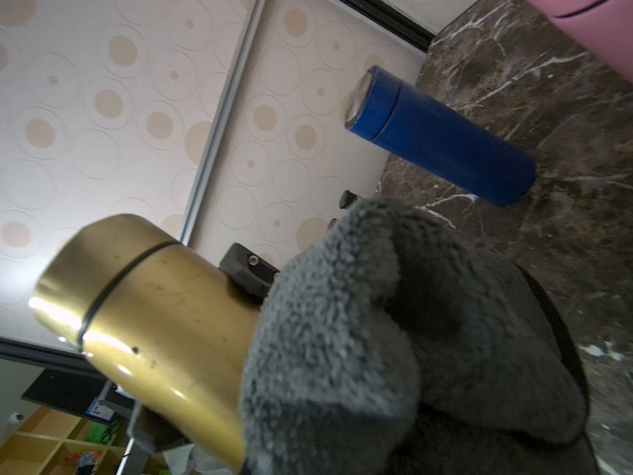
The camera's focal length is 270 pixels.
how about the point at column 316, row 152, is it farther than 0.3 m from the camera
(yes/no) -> Yes
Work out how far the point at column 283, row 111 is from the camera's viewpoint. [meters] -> About 0.668 m
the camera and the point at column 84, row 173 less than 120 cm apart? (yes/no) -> Yes
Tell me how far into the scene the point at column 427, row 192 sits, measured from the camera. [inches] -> About 19.6 in
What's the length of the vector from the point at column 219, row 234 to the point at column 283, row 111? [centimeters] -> About 33.7 cm
